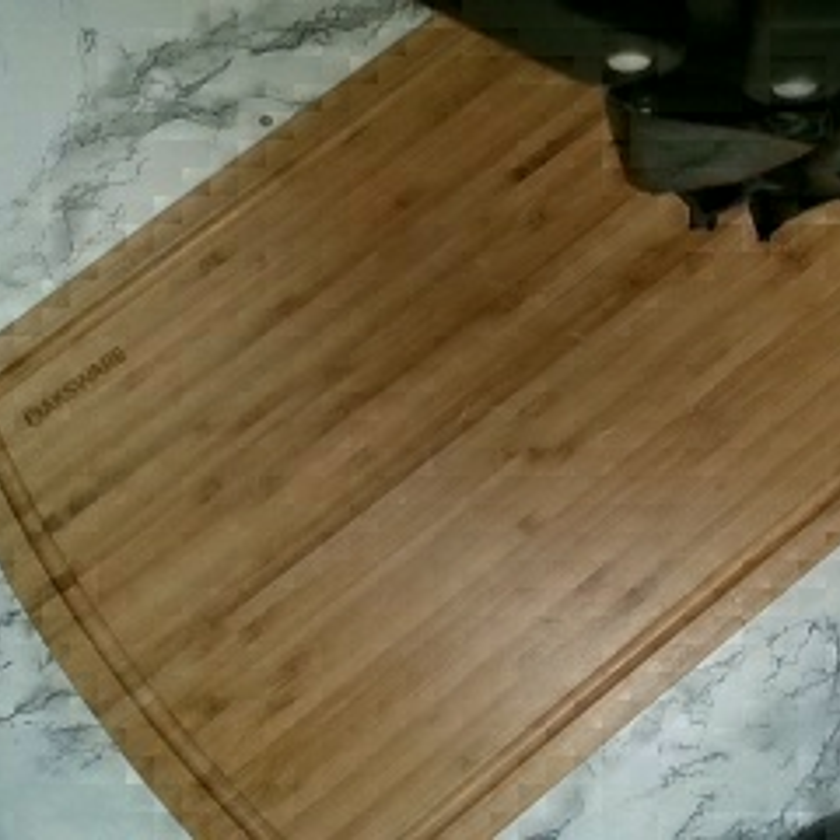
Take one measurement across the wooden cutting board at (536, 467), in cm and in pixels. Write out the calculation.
Physical span ≈ 29.5 cm
Edges: (285, 126), (686, 670)
Span in the image = √((686 - 285)² + (670 - 126)²) = 676 px
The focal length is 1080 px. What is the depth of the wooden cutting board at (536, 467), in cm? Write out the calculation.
Distance from the camera = focal length × physical span / span in the image = 1080 × 29.5 / 676 = 47.1 cm
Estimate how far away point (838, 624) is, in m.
0.449
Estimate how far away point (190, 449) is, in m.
0.458
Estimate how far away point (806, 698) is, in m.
0.443
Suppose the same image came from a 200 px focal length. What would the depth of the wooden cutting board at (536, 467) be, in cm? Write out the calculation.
Distance from the camera = focal length × physical span / span in the image = 200 × 29.5 / 676 = 8.7 cm
